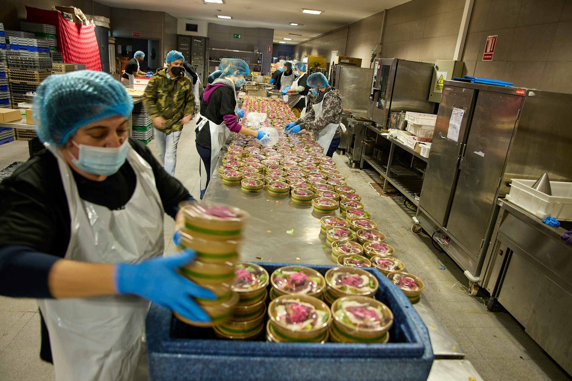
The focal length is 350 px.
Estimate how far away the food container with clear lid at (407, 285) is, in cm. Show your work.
Edges: (389, 273), (417, 302)
Physical size ≈ 18.0 cm
Apparent size = √((417 - 389)² + (302 - 273)²) = 40 px
Distance from the camera = focal length × physical size / apparent size = 350 × 18.0 / 40 = 157.5 cm
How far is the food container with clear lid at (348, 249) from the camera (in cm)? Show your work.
Edges: (331, 254), (362, 247)
Physical size ≈ 16.5 cm
Apparent size = √((362 - 331)² + (254 - 247)²) = 32 px
Distance from the camera = focal length × physical size / apparent size = 350 × 16.5 / 32 = 180.5 cm
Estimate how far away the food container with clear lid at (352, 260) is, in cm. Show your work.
Edges: (337, 259), (370, 261)
Physical size ≈ 16.2 cm
Apparent size = √((370 - 337)² + (261 - 259)²) = 33 px
Distance from the camera = focal length × physical size / apparent size = 350 × 16.2 / 33 = 171.8 cm
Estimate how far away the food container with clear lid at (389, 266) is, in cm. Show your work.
Edges: (371, 264), (404, 264)
Physical size ≈ 15.7 cm
Apparent size = 404 - 371 = 33 px
Distance from the camera = focal length × physical size / apparent size = 350 × 15.7 / 33 = 166.5 cm
